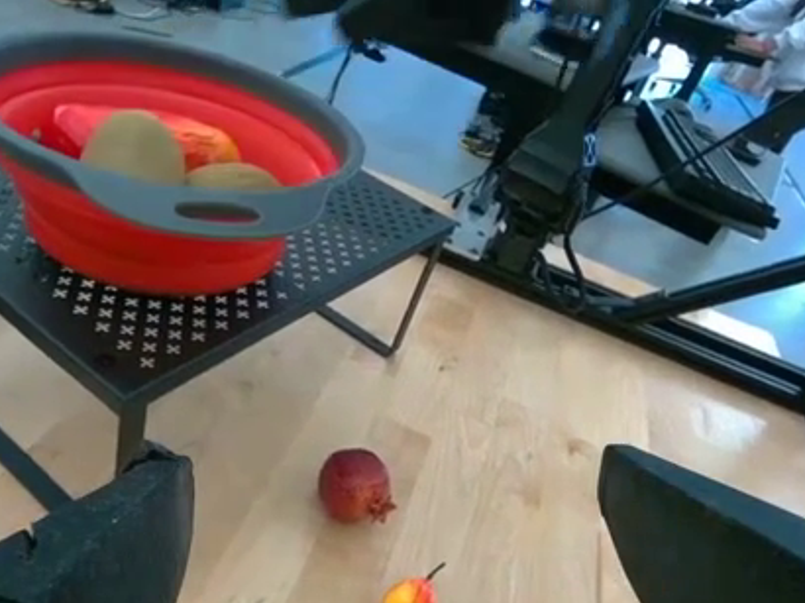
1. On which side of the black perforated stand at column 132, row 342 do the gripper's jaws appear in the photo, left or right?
Right.
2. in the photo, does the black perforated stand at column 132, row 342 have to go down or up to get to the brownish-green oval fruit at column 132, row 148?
Up.
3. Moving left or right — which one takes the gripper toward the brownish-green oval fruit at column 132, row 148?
Left.
